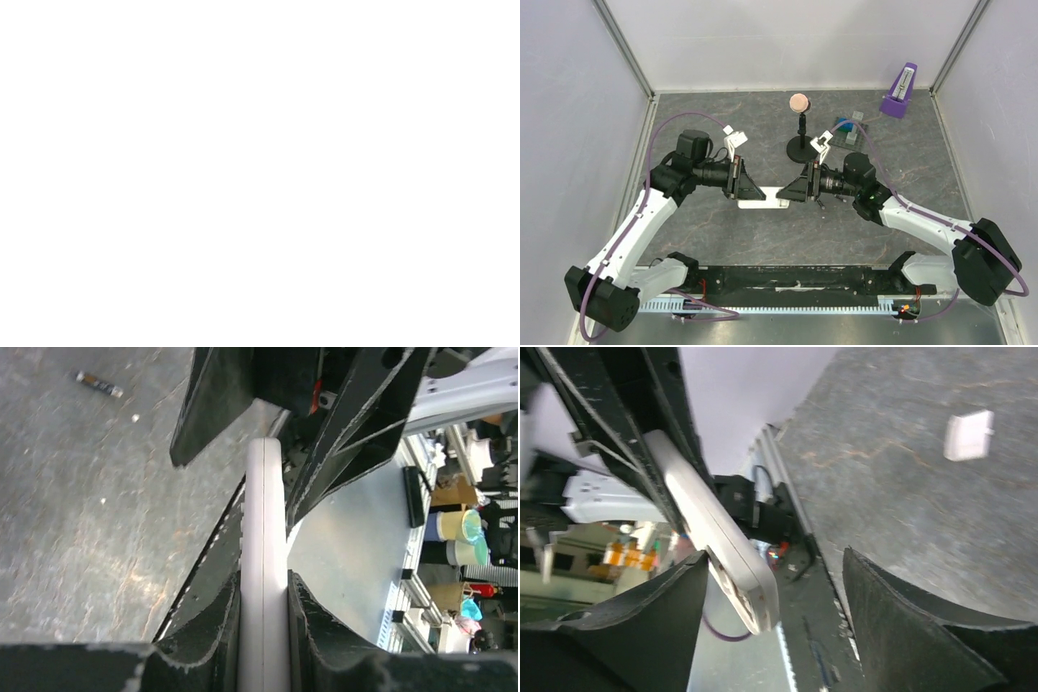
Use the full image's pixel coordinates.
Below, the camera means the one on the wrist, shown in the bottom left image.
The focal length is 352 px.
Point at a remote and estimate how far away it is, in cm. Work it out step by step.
Pixel: (263, 541)
Opposite edges: (241, 582), (287, 582)
Apparent span = 287 − 241 = 46 px
Physical span ≈ 1.6 cm
Depth = focal length × physical span ÷ apparent span = 352 × 1.6 ÷ 46 = 12.2 cm
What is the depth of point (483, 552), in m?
2.980
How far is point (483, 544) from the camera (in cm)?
300.2
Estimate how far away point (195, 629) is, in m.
0.087
